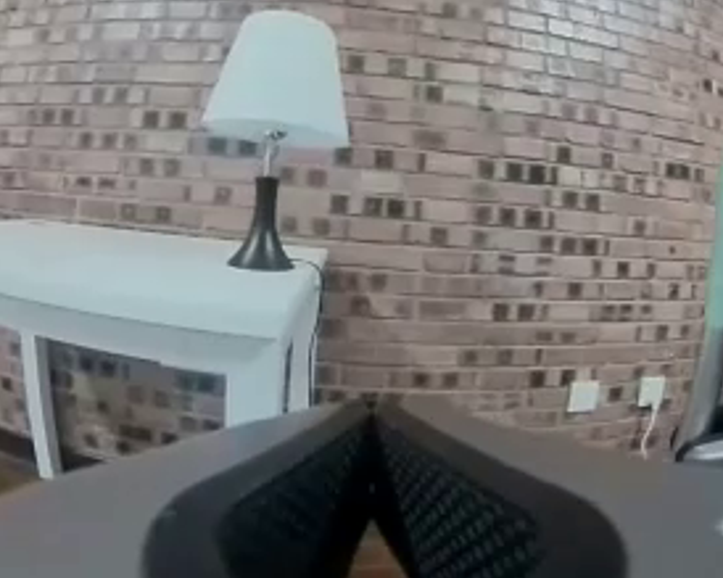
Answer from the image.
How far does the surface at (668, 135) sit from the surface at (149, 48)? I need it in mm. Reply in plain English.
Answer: It's about 1494 mm.
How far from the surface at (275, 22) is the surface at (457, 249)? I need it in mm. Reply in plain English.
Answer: Just about 682 mm.
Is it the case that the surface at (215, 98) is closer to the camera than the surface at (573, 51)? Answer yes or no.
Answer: Yes.
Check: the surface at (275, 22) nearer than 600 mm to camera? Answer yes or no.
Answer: Yes.
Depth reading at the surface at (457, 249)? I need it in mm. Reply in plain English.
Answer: 966 mm.
